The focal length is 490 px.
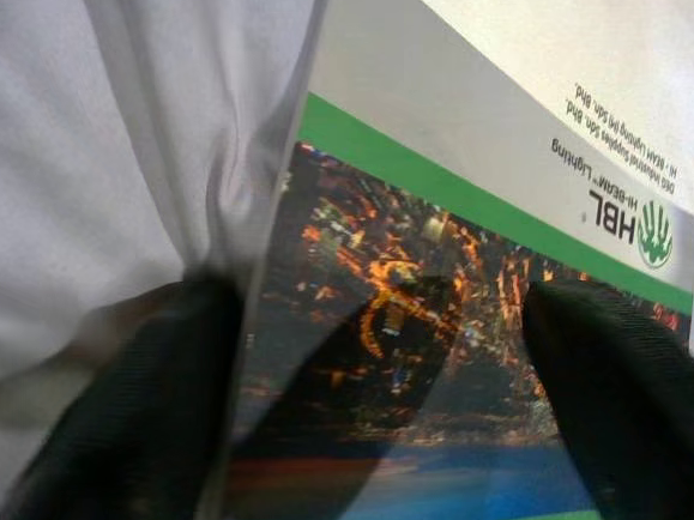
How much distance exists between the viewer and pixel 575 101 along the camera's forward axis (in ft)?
0.468

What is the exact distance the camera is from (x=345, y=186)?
0.317 feet

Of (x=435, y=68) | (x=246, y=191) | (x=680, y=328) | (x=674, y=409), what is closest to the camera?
(x=674, y=409)

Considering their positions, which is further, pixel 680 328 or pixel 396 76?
pixel 680 328

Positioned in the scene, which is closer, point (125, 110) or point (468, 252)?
point (125, 110)

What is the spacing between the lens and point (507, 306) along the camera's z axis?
0.398 ft

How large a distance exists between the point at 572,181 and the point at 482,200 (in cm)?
4.1

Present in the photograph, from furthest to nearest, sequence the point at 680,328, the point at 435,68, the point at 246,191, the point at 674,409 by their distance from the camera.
the point at 680,328 → the point at 435,68 → the point at 246,191 → the point at 674,409

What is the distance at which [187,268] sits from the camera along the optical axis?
0.084 m

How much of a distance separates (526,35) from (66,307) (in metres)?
0.126

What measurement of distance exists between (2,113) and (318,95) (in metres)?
0.051

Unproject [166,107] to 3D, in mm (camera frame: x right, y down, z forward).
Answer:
(-30, -25, 80)

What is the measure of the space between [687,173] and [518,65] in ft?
0.313

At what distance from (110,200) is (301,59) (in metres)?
0.044

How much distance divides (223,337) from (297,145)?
1.49 inches

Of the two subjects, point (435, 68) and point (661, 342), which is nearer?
point (661, 342)

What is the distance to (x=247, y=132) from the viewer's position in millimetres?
89

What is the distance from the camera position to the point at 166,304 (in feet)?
0.266

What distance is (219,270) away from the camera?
8.7cm

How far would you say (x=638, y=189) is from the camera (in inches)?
6.30

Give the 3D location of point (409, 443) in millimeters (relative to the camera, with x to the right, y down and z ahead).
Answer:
(14, 41, 107)

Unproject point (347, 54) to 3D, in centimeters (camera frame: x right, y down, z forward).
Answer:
(0.0, -4.1, 9.6)

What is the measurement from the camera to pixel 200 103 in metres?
0.083
